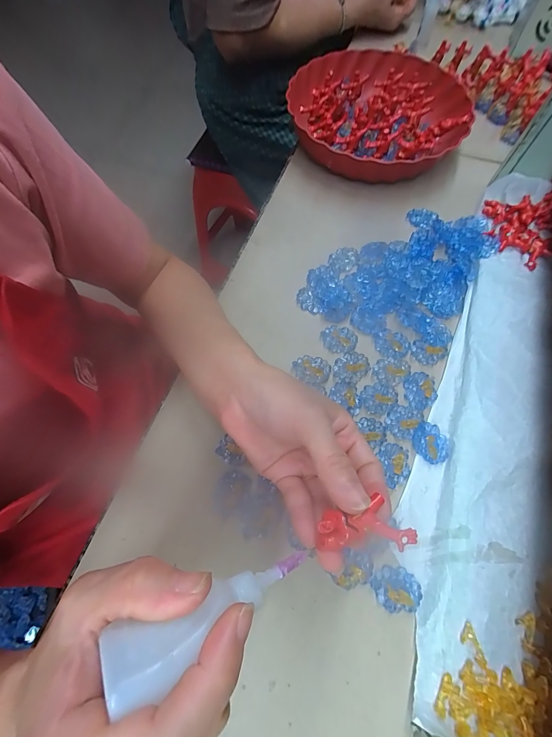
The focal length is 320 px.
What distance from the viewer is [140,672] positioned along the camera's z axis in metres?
0.11

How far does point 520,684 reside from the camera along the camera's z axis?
0.22 m

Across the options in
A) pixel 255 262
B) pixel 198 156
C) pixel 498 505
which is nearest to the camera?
pixel 498 505

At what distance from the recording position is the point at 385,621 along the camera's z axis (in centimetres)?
24.7

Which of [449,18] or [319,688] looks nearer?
[319,688]

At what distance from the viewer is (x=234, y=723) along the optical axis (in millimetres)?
225

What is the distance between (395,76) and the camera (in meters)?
0.45

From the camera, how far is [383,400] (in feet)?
1.01

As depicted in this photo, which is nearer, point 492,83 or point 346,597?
point 346,597

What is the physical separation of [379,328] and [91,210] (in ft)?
0.91

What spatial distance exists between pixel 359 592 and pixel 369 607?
0.01m

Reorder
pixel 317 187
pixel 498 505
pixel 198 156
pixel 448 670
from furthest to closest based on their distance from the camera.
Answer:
pixel 198 156
pixel 317 187
pixel 498 505
pixel 448 670

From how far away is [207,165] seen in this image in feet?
2.60

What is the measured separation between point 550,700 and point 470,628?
0.177 ft

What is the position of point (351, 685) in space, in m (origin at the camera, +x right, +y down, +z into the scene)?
(0.056, 0.232, 0.234)

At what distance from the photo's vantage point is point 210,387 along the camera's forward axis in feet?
0.75

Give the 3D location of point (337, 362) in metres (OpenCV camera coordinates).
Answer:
(0.064, -0.006, 0.331)

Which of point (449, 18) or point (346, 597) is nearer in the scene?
point (346, 597)

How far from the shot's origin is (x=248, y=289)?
621 mm

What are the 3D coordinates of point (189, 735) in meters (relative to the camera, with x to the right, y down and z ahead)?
(-0.026, 0.113, 0.098)

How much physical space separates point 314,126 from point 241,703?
24.30 inches

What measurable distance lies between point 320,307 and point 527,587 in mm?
295

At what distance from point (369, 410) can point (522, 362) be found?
16.0 cm
